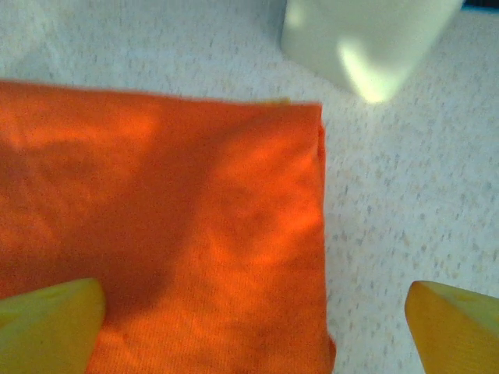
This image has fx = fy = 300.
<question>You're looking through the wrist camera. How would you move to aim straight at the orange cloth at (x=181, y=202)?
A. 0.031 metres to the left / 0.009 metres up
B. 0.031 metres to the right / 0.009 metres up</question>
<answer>A.</answer>
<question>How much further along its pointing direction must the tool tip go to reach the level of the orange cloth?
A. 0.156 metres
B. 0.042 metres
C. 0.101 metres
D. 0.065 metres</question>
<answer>B.</answer>
